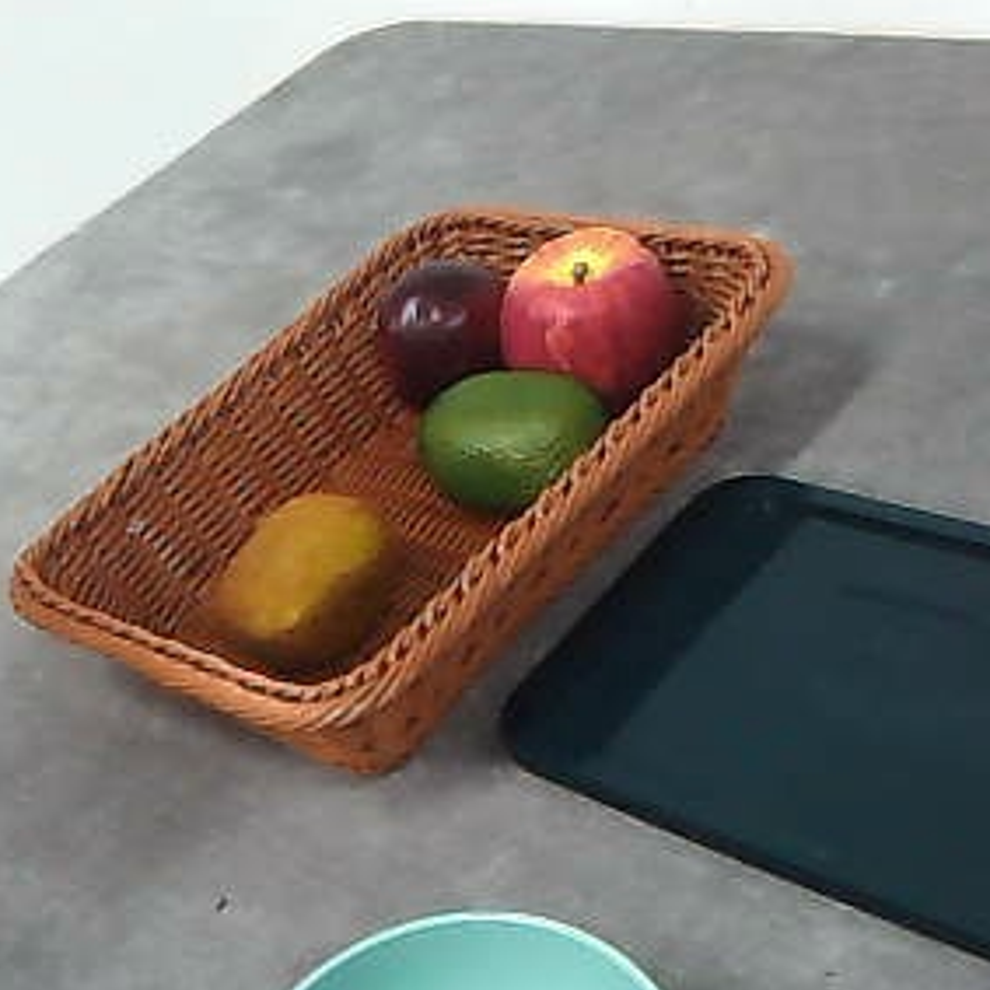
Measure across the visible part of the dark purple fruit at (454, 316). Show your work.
Physical size ≈ 5.6 cm
Edge pixels: (382, 356), (502, 291)
Apparent size = √((502 - 382)² + (356 - 291)²) = 136 px
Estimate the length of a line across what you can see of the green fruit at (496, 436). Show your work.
Physical size ≈ 6.1 cm
Edge pixels: (442, 491), (558, 375)
Apparent size = √((558 - 442)² + (491 - 375)²) = 164 px
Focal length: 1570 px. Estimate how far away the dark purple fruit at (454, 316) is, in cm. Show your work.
Distance from the camera = focal length × physical size / apparent size = 1570 × 5.6 / 136 = 64.6 cm
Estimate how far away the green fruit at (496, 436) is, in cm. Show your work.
Distance from the camera = focal length × physical size / apparent size = 1570 × 6.1 / 164 = 58.4 cm
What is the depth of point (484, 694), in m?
0.57
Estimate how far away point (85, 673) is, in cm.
64.9
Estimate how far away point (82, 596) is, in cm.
62.2
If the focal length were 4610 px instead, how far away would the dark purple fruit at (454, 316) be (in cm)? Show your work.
Distance from the camera = focal length × physical size / apparent size = 4610 × 5.6 / 136 = 189.8 cm
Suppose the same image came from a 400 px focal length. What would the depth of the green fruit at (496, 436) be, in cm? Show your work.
Distance from the camera = focal length × physical size / apparent size = 400 × 6.1 / 164 = 14.9 cm
